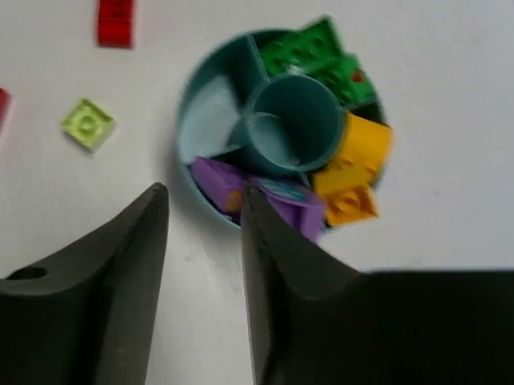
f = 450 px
Suppose the yellow lego at (365, 146) leans over sideways onto the green lego at (85, 123). Which side of the yellow lego at (365, 146) should be propped, left or right, camera's view?
left
Starting at the yellow lego at (365, 146) in the picture, which direction, right or left, leads horizontally to the green lego at (85, 123)?
left
